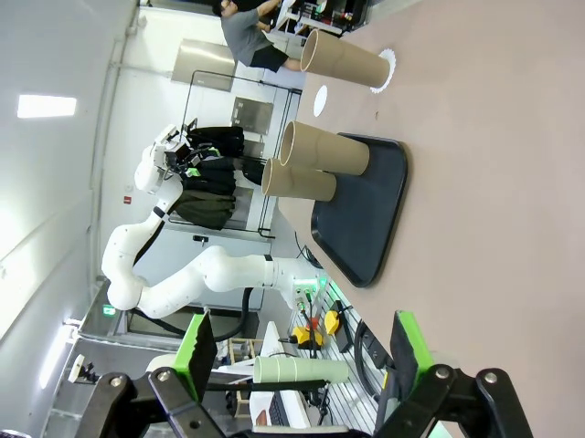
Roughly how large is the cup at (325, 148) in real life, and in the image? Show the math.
Physical span ≈ 17.0 cm
Opposite edges: (282, 142), (368, 154)
Span in the image = √((368 - 282)² + (154 - 142)²) = 87 px
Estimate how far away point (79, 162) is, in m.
3.078
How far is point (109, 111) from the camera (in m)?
3.551
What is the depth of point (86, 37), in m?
2.439
